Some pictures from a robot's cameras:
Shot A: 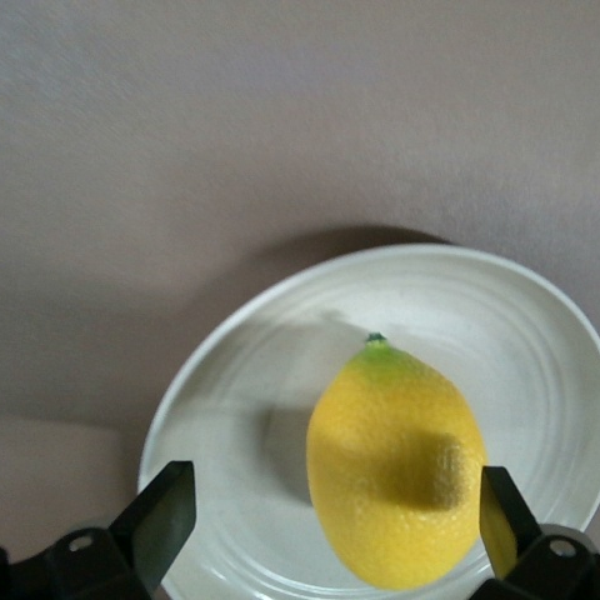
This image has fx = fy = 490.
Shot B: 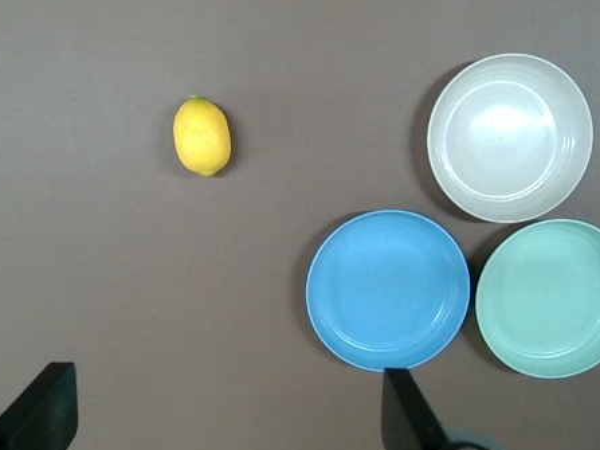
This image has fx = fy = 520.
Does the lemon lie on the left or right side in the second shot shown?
left
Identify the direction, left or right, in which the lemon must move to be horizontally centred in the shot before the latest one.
left
